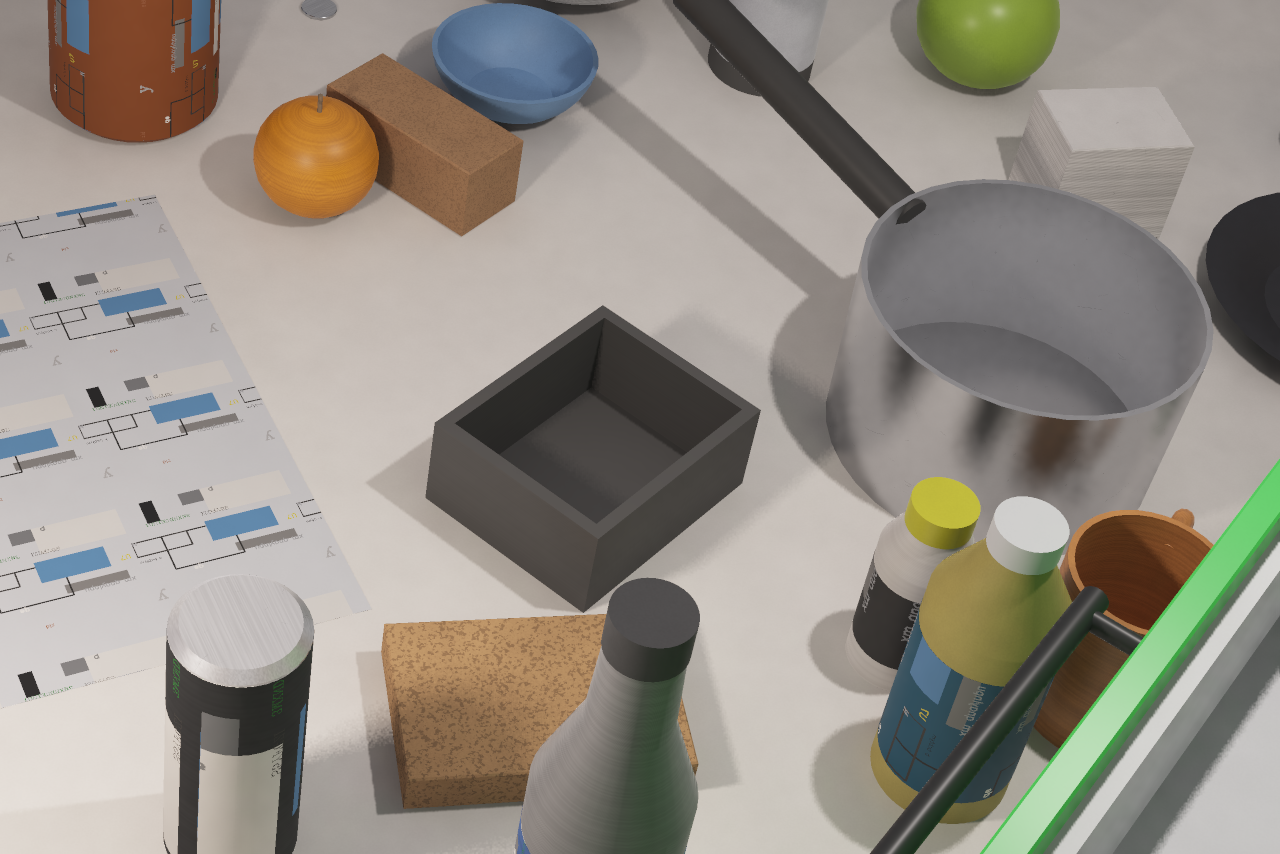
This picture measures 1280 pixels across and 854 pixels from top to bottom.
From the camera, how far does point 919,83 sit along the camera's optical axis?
4.629 feet

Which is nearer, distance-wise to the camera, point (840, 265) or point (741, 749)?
point (741, 749)

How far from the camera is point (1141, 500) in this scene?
1175mm

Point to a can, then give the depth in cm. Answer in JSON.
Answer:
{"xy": [235, 717], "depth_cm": 87.0}

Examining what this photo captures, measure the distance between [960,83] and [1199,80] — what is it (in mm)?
162

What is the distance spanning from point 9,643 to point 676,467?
0.983ft

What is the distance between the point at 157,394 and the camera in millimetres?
1137

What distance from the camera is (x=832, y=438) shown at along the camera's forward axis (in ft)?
3.87

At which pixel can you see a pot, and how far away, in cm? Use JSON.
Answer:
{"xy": [991, 324], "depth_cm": 125.7}

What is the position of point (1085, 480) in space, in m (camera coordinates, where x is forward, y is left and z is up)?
(1.111, -0.206, -0.025)

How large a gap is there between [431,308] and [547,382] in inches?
3.99

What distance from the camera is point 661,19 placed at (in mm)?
1418

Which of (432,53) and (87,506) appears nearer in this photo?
(87,506)

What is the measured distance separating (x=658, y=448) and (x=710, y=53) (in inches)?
12.79

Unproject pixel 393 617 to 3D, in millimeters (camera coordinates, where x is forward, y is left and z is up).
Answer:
(1061, 109, -84)

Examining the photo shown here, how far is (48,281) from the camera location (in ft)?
3.88

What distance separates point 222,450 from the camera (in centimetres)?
111.7

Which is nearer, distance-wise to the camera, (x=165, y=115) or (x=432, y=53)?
(x=165, y=115)

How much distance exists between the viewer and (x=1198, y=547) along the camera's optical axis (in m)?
1.05
